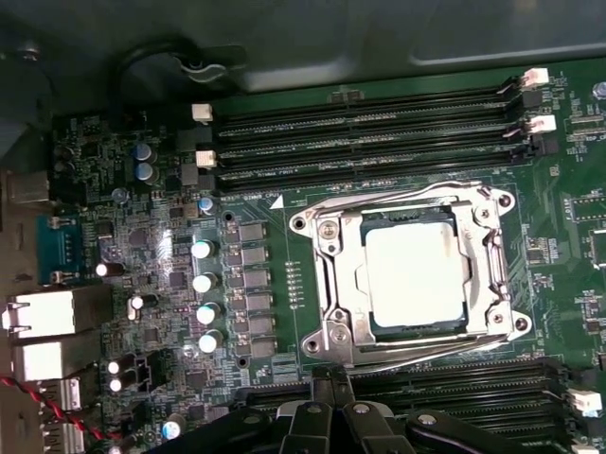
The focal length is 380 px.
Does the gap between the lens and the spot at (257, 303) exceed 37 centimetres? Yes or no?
no

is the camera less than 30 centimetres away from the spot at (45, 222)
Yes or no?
yes

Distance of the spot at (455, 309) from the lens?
approx. 16 centimetres

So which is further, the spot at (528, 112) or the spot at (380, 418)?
the spot at (528, 112)

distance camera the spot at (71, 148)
approx. 18 centimetres

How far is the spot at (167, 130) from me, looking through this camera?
approx. 18 centimetres

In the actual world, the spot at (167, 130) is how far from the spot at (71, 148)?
approx. 5 centimetres

